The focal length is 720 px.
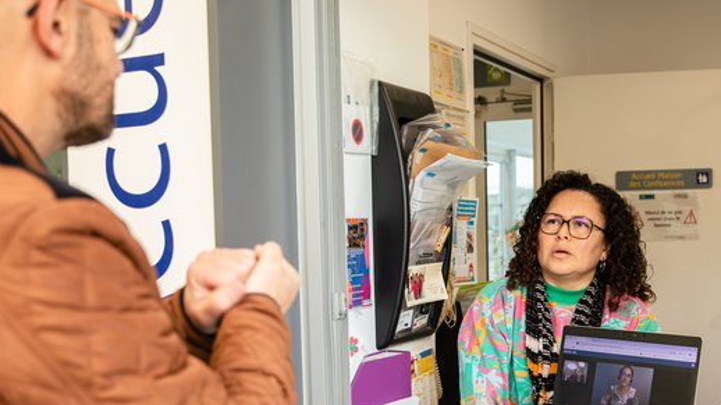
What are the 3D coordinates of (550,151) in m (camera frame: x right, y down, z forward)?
(1.04, -0.28, 3.87)

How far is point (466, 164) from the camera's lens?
1.86 metres

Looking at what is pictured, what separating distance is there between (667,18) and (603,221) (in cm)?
292

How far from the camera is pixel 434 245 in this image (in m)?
1.92

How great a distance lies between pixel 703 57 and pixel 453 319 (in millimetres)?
2754

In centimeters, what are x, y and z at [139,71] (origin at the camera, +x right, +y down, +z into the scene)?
(-40, -23, 136)

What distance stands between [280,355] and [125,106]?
83cm

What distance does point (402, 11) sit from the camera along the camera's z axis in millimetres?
1971

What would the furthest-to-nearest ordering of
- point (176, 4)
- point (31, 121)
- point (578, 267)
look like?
1. point (578, 267)
2. point (176, 4)
3. point (31, 121)

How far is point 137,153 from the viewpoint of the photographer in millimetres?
1372

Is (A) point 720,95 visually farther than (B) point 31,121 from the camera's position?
Yes

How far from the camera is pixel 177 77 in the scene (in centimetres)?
133

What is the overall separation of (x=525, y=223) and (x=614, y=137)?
2.04 m

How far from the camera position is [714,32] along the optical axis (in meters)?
4.03

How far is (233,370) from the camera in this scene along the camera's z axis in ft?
2.20

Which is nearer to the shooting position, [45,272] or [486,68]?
[45,272]

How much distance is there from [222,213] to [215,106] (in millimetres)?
193

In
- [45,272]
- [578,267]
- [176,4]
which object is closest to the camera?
[45,272]

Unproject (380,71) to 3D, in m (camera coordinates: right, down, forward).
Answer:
(0.05, -0.33, 1.84)

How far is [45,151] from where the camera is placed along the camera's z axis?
0.71 meters

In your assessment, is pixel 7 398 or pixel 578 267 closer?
pixel 7 398

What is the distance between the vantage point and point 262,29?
1474mm

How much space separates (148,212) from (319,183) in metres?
0.33
